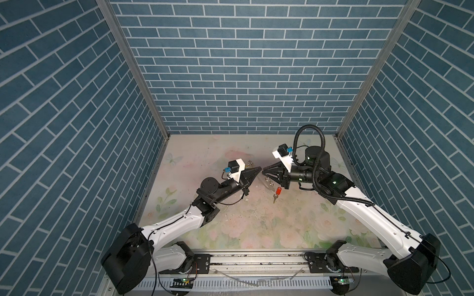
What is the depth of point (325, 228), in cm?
85.6
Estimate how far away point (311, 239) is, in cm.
82.3
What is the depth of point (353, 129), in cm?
113.2
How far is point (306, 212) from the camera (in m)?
0.901
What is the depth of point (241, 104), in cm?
109.1
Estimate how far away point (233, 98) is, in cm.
105.5
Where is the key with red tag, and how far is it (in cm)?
(278, 192), 96.6 cm
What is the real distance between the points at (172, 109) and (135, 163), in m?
0.385
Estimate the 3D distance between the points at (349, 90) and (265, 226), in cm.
86.2
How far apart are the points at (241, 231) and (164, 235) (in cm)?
44.6
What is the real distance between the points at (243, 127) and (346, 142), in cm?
69.5
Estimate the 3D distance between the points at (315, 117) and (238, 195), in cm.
69.7
